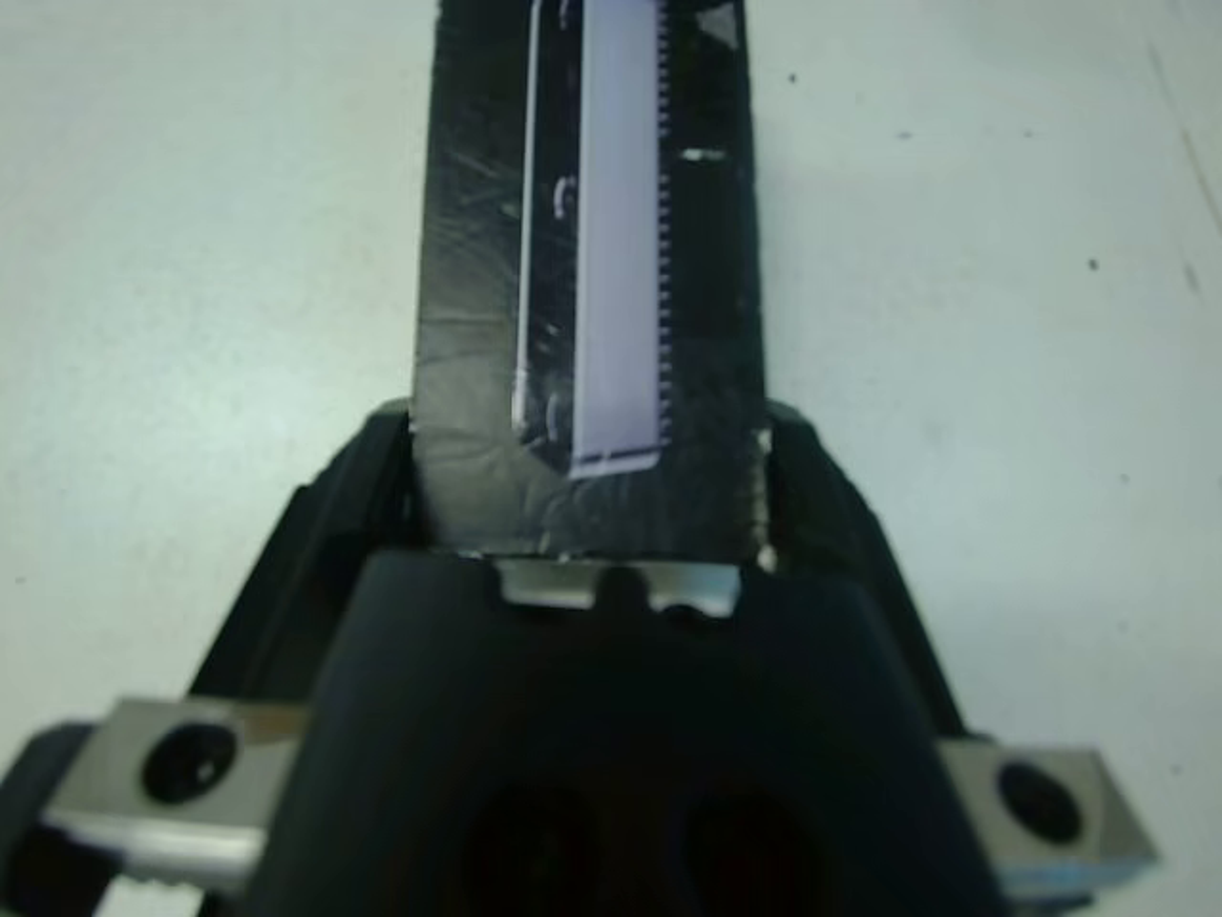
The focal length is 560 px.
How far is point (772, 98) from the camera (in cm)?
13.3
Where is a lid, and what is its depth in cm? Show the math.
Position in the image: (611, 232)
Opposite edges: (421, 281), (757, 281)
Size in the image = 757 - 421 = 336 px
Actual size ~ 5.6 cm
Distance from the camera = focal length * actual size / size in the image = 560 * 5.6 / 336 = 9.3 cm
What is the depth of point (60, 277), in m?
0.104
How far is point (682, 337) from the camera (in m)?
0.092
